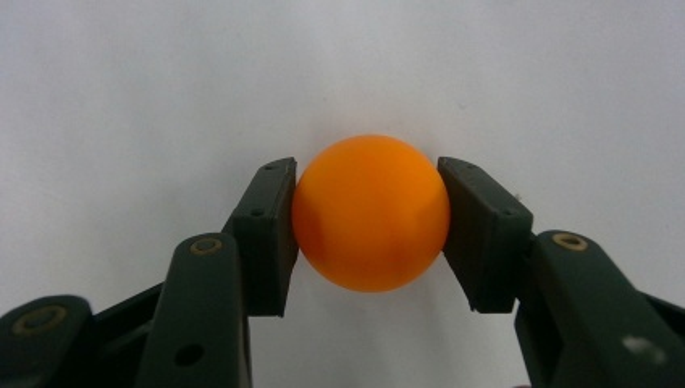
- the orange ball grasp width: 40 mm
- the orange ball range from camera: 84 mm
